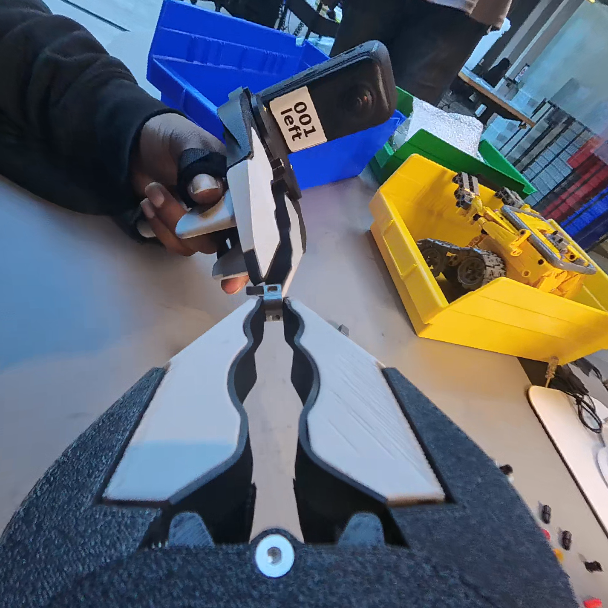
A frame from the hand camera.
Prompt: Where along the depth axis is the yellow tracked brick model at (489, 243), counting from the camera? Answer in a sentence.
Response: That's 41.5 centimetres.

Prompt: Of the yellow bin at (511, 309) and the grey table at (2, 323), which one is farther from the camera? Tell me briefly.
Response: The yellow bin.

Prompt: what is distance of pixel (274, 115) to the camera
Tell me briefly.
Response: Around 25.7 centimetres.

